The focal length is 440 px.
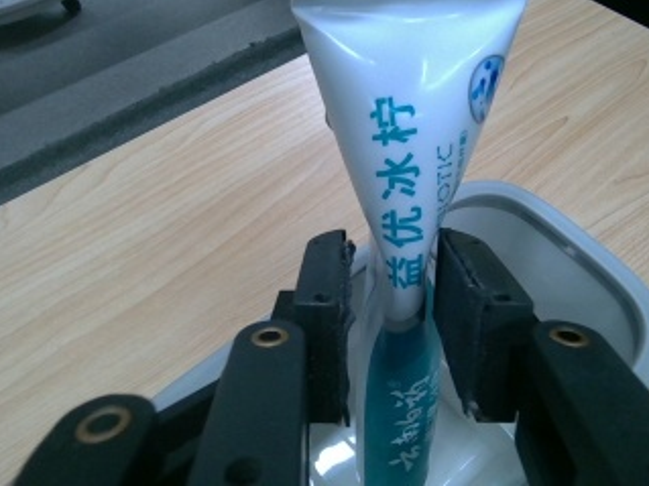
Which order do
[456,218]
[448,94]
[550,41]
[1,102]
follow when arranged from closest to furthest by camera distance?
[448,94] < [456,218] < [550,41] < [1,102]

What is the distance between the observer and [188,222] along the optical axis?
283 mm

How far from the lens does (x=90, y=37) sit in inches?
56.39

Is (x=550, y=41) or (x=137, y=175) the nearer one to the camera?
(x=137, y=175)

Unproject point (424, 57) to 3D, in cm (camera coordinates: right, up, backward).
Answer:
(1.4, 2.7, -6.3)

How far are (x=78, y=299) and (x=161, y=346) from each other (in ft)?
0.204

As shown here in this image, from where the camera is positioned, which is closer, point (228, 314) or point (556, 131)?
point (228, 314)

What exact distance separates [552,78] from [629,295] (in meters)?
0.268

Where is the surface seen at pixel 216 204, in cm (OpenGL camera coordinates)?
(-6.9, 2.5, -28.9)

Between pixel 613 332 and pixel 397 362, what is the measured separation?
77mm

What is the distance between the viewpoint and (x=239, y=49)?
1347mm

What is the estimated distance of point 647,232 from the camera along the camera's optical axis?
0.828 feet

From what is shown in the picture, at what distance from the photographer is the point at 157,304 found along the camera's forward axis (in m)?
0.255

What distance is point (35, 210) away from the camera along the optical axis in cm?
29.8

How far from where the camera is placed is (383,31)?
62 millimetres

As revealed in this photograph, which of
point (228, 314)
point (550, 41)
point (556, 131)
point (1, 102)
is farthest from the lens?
point (1, 102)

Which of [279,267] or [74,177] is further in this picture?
[74,177]

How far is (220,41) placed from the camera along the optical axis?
4.515ft

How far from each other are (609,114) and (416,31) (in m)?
0.314

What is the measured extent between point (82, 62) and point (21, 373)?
1.409m

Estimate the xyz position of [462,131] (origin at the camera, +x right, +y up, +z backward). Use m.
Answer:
(0.022, 0.018, -0.069)

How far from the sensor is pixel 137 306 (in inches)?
10.05

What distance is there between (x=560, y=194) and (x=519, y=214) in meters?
0.160
